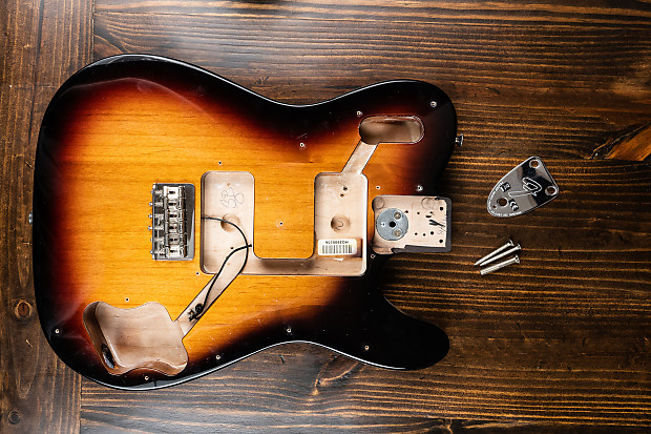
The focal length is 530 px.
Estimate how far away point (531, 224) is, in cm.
56.2
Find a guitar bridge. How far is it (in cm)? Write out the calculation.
Location: (172, 222)
Edges: (172, 184), (172, 260)
Span in pixels = 260 - 184 = 76 px
Physical span: about 7.1 cm
Depth = focal length * physical span / span in pixels = 530 * 7.1 / 76 = 49.5 cm
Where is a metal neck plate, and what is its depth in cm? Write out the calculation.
Location: (522, 189)
Edges: (488, 211), (548, 172)
Span in pixels = sqrt((548 - 488)^2 + (211 - 172)^2) = 72 px
Physical span: about 7.4 cm
Depth = focal length * physical span / span in pixels = 530 * 7.4 / 72 = 54.5 cm
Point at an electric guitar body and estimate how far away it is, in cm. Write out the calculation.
Location: (229, 220)
Edges: (34, 232), (449, 207)
Span in pixels = sqrt((449 - 34)^2 + (232 - 207)^2) = 416 px
Physical span: about 39.3 cm
Depth = focal length * physical span / span in pixels = 530 * 39.3 / 416 = 50.1 cm
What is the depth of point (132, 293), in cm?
49.9
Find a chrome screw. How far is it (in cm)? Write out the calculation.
Location: (501, 255)
Edges: (479, 265), (521, 247)
Span in pixels = sqrt((521 - 479)^2 + (265 - 247)^2) = 46 px
Physical span: about 4.7 cm
Depth = focal length * physical span / span in pixels = 530 * 4.7 / 46 = 54.2 cm
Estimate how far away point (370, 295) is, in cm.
50.5
